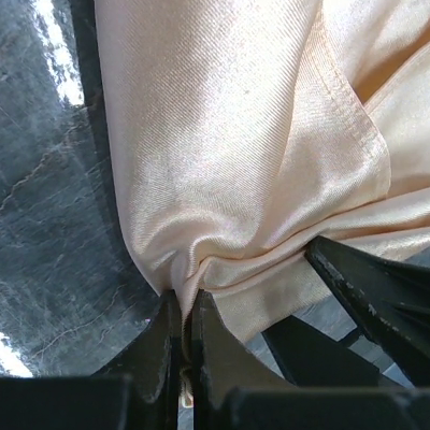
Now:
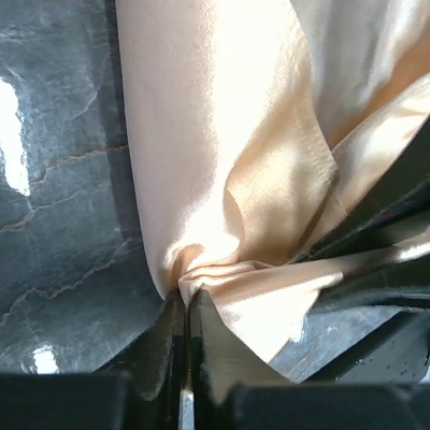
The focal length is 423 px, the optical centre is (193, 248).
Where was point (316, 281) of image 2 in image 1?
hidden
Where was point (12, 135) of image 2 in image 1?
out of view
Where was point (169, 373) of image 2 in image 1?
on the gripper
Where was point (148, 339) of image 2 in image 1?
on the gripper
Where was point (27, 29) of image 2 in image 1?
out of view
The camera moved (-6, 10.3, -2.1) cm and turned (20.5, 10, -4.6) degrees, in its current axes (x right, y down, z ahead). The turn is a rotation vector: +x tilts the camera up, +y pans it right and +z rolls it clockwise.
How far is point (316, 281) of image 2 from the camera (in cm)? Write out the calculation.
Same point in image 1: hidden, so can't triangulate
Depth by eye ≈ 17.0 cm
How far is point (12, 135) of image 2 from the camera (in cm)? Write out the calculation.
Same point in image 1: out of view, so can't triangulate
Depth by eye ≈ 10.1 cm
